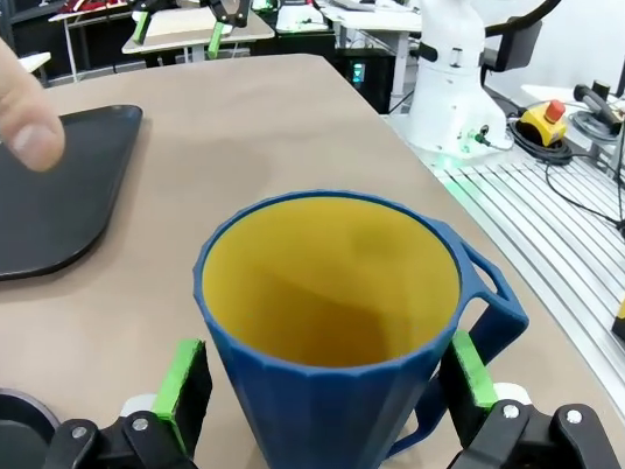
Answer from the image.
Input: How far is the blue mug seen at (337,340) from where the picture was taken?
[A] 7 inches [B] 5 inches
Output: [A]
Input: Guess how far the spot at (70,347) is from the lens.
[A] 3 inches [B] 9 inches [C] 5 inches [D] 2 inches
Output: [B]
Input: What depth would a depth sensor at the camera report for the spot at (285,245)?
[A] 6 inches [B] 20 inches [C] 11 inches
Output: [A]
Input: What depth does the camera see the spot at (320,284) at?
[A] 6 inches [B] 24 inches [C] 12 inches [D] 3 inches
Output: [A]
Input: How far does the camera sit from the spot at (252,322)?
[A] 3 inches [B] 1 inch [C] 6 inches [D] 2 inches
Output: [C]
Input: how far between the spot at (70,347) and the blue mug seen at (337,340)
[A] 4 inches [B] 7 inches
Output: [B]
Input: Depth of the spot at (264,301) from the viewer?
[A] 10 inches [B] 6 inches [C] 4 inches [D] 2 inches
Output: [B]
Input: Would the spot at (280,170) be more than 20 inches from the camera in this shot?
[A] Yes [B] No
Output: [B]
